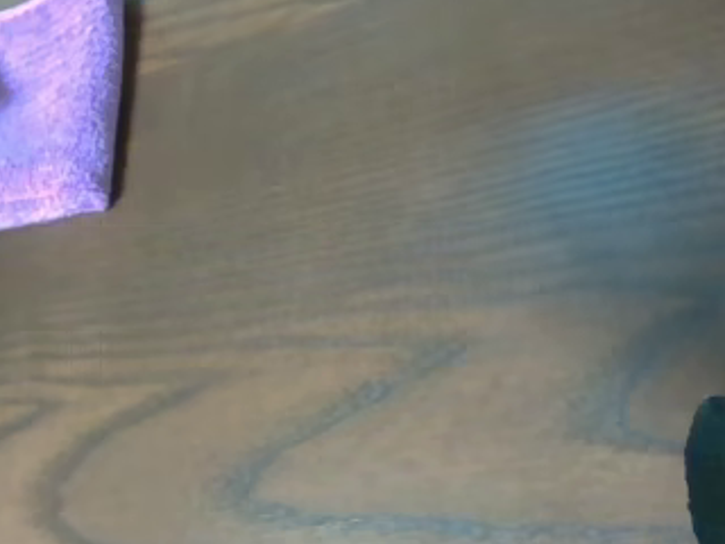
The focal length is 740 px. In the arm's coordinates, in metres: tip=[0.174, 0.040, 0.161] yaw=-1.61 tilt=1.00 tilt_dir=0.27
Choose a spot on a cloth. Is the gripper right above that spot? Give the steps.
Cloth: pixel (12, 71)
Where the gripper would land: (550, 540)
Error right in the picture ≈ -0.270 m
Error up in the picture ≈ 0.258 m
Picture right, in the arm's axes = (cos(yaw), sin(yaw)) = (cos(-1.61), sin(-1.61)) = (-0.039, -0.999)
Picture up, in the arm's axes = (-sin(yaw), cos(yaw)) = (0.999, -0.039)
Move = error right × picture right + error up × picture up = -0.270 × (-0.039, -0.999) + 0.258 × (0.999, -0.039) = (0.268, 0.260) m
Goal = tip + move = (0.174, 0.040) + (0.268, 0.260) = (0.442, 0.300) m
Distance to move = √(0.268² + 0.260²) = 0.373 m
Lined up (within 0.02 m)? 0.373 ≥ 0.02, so no
